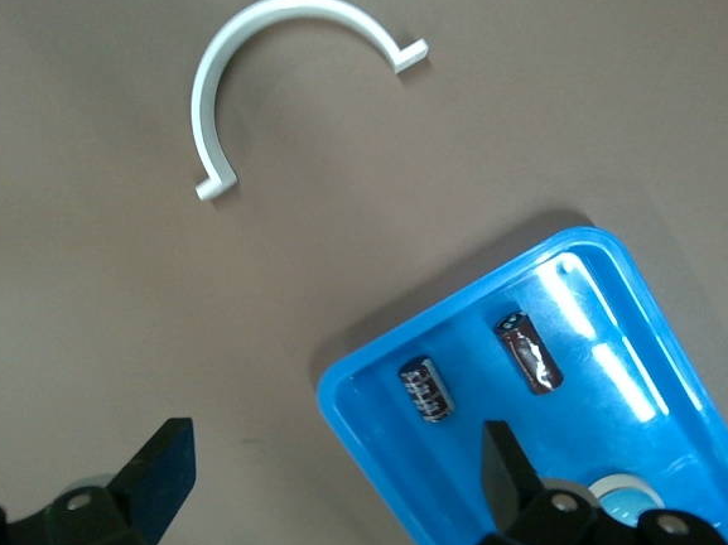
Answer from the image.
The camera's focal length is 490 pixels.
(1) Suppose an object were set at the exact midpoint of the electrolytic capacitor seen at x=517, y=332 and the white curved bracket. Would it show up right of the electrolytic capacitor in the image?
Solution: No.
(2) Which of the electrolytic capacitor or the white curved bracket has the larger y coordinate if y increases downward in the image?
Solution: The electrolytic capacitor.
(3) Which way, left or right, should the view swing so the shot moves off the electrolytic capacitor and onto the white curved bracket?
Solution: Left.
